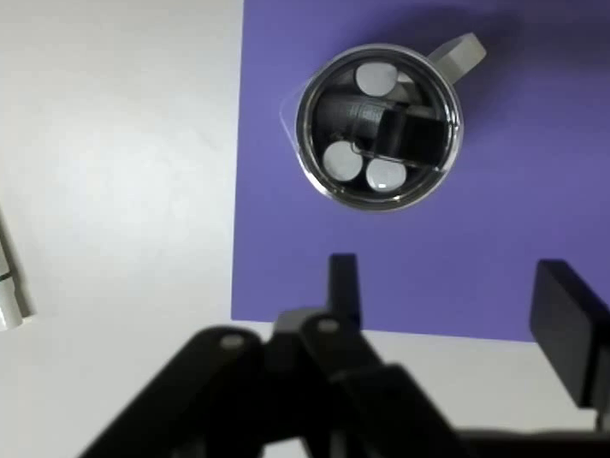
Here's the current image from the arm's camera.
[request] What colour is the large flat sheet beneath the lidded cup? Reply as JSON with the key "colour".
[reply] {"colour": "purple"}
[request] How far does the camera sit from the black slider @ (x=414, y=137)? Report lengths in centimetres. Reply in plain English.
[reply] The range from the camera to the black slider @ (x=414, y=137) is 32.7 cm.
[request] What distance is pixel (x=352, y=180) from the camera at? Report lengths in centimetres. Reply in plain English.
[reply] The image puts pixel (x=352, y=180) at a depth of 33.7 cm.
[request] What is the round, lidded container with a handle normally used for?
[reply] Holding drinks
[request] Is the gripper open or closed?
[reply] Open
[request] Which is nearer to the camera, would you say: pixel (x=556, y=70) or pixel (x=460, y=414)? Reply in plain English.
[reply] Between pixel (x=556, y=70) and pixel (x=460, y=414), the one closer to the camera is pixel (x=556, y=70).
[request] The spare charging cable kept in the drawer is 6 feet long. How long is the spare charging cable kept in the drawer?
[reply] The spare charging cable is 6 feet long.
